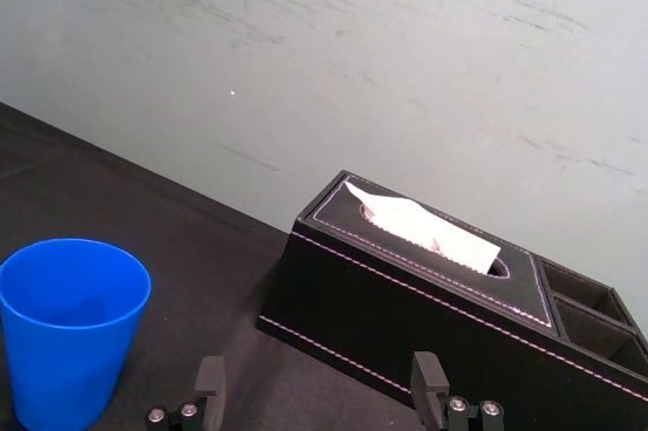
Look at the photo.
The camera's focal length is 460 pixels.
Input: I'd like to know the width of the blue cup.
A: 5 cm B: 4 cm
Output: A
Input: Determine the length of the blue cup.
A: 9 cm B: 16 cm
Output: A
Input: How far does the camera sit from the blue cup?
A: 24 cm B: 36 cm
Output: A
